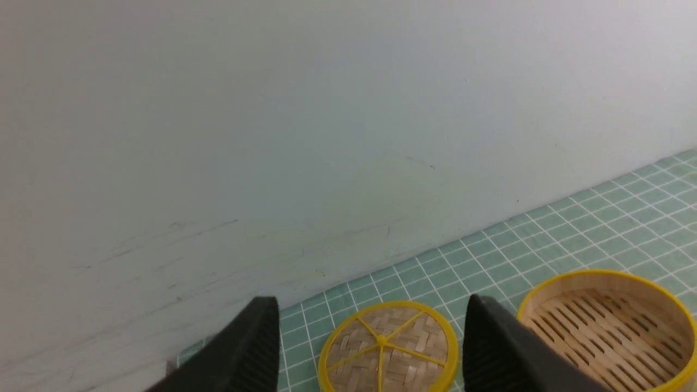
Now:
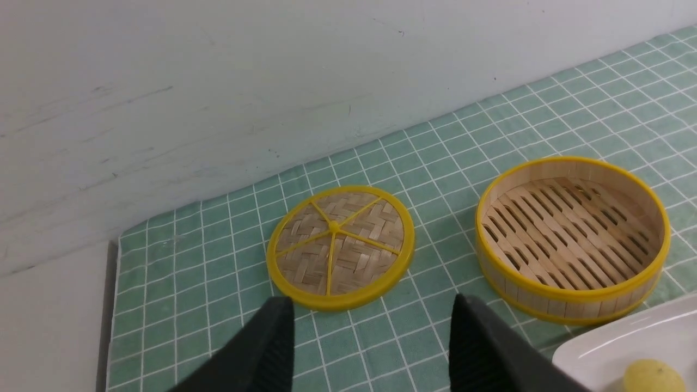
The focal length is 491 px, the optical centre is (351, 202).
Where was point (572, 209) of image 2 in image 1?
[604, 318]
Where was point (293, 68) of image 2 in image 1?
[339, 198]
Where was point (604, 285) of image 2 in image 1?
[644, 388]
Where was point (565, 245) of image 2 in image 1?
[602, 352]
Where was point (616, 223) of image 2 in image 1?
[648, 330]
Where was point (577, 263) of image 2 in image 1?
[616, 369]
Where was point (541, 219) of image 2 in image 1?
[576, 328]
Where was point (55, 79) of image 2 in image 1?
[141, 215]
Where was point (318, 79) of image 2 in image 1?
[361, 207]
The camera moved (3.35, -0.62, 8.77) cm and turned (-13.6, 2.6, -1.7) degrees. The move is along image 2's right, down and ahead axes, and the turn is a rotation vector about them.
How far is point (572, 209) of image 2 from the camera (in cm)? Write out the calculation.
Match in image 1: (604, 318)
Lens distortion: small
Without the rotation = (604, 318) rotated by (13.6, -2.6, 1.7) degrees = (568, 205)
Parallax in x = 568 - 572 = -4 px, too small to triangulate
Estimated depth ≈ 68.1 cm
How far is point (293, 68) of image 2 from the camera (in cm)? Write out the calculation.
Match in image 1: (339, 198)
Lens distortion: small
Without the rotation = (339, 198) rotated by (13.6, -2.6, 1.7) degrees = (318, 78)
Parallax in x = 318 - 293 = 25 px
Pixels from centre = 318 - 351 = -33 px
Depth = (focal length × move right - pixels from centre × move ahead) / parallax = (491 × 3.35 - (-33) × 8.77) / 25 = (1644.85 - (-289.41)) / 25 = 1934.26 / 25 = 77.4 cm
